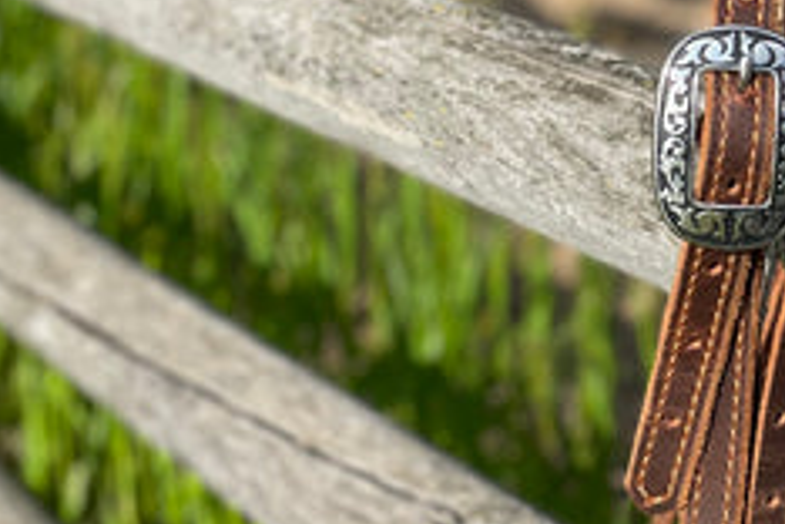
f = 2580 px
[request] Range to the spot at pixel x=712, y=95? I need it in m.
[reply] 0.648 meters
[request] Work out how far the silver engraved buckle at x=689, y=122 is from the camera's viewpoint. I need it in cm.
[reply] 64.7 centimeters
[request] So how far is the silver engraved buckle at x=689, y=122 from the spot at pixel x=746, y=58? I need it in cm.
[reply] 2.2 centimeters
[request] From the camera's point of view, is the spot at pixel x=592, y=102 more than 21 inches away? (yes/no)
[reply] yes
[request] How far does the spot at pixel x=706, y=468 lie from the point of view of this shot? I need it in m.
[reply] 0.704 meters
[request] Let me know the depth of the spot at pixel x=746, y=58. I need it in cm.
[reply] 64.9 centimeters
